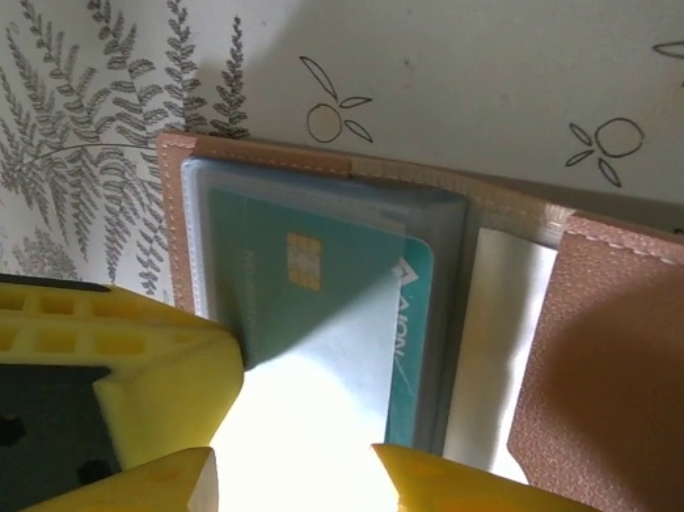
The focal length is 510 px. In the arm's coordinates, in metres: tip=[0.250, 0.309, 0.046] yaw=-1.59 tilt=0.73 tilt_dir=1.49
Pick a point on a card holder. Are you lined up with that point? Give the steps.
Card holder: at (604, 432)
Going straight down, the gripper lands at: (351, 419)
Offset right in the picture ≈ 0.043 m
Offset up in the picture ≈ 0.015 m (as if seen from straight overhead; perspective puts the point's pixel below the landing spot)
Picture right, in the arm's axes = (cos(yaw), sin(yaw)) = (cos(-1.59), sin(-1.59)) = (-0.019, -1.000)
Picture up, in the arm's axes = (-sin(yaw), cos(yaw)) = (1.000, -0.019)
Move = offset right × picture right + offset up × picture up = 0.043 × (-0.019, -1.000) + 0.015 × (1.000, -0.019) = (0.014, -0.043) m
Target = tip + move = (0.250, 0.309) + (0.014, -0.043) = (0.264, 0.266) m
Distance to move = √(0.014² + (-0.043)²) = 0.045 m
Lined up (within 0.02 m)? 0.045 ≥ 0.02, so no
